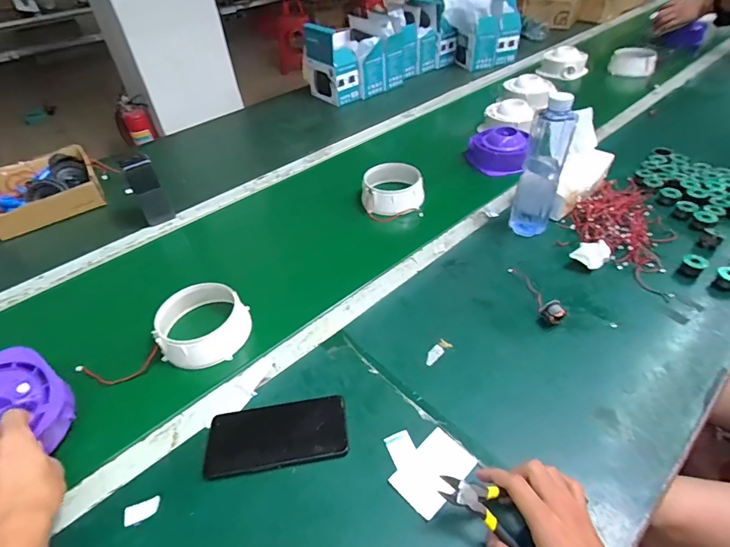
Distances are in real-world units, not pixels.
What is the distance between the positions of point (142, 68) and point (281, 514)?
2359 millimetres

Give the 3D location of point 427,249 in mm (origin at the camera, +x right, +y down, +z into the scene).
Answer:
(109, -42, 716)

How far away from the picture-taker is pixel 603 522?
0.39 metres

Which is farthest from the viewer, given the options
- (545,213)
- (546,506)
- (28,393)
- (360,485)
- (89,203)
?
(89,203)

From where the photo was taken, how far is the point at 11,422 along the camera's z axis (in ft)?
1.38

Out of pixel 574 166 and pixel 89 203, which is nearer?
pixel 574 166

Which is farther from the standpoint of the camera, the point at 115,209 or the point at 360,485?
the point at 115,209

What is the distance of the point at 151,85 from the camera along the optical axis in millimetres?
2133

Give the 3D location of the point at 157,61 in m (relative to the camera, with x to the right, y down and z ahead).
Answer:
(-1.057, -1.080, 2.079)

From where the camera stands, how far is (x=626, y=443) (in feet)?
1.44

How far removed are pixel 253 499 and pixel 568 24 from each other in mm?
1928

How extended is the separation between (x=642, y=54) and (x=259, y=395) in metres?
1.32

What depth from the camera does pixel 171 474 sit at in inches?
17.96

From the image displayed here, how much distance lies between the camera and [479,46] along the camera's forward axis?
127.5cm

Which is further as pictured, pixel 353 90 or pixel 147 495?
pixel 353 90

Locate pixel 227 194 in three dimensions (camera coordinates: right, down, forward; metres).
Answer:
(-0.299, -0.171, 0.887)

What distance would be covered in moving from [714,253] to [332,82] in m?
0.97

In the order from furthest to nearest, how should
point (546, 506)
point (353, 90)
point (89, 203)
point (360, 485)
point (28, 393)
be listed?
1. point (353, 90)
2. point (89, 203)
3. point (28, 393)
4. point (360, 485)
5. point (546, 506)

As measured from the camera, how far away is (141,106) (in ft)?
7.29

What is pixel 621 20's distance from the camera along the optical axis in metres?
1.56

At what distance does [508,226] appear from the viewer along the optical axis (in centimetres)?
75.3

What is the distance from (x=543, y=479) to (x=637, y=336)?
0.27 m

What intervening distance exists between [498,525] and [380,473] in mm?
130
